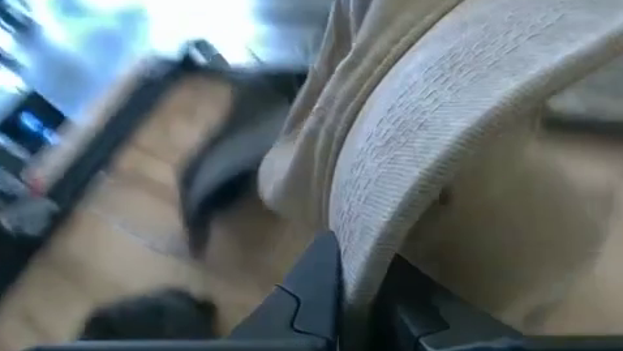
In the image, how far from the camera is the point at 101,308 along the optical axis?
0.460 metres

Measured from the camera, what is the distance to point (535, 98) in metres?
0.069

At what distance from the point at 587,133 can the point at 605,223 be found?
3.52 inches

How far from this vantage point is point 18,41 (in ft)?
11.395

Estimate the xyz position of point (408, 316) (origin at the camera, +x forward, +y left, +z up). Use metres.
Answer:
(0.064, -0.015, -0.022)

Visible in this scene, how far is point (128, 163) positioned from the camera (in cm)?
63.7

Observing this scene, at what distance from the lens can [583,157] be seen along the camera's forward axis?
370mm

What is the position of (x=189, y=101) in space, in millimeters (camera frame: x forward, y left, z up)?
(665, 191, 116)

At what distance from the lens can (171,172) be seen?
584 mm

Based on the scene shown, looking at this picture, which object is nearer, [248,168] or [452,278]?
[452,278]

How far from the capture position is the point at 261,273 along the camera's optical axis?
434 mm

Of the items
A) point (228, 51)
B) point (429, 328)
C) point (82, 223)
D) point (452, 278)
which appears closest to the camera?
point (429, 328)

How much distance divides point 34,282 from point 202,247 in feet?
0.893

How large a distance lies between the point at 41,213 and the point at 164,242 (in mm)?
233

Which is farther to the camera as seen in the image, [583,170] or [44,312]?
[44,312]

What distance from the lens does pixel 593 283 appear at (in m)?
0.315

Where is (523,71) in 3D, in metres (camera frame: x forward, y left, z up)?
(0.070, -0.035, 0.017)

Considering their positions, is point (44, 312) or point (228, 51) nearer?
point (44, 312)

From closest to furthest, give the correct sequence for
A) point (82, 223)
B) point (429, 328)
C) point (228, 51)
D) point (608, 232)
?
1. point (429, 328)
2. point (608, 232)
3. point (82, 223)
4. point (228, 51)

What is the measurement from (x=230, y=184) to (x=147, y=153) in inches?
8.05

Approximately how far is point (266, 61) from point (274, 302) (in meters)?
0.595

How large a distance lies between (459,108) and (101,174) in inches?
26.44

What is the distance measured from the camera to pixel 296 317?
6.2 cm
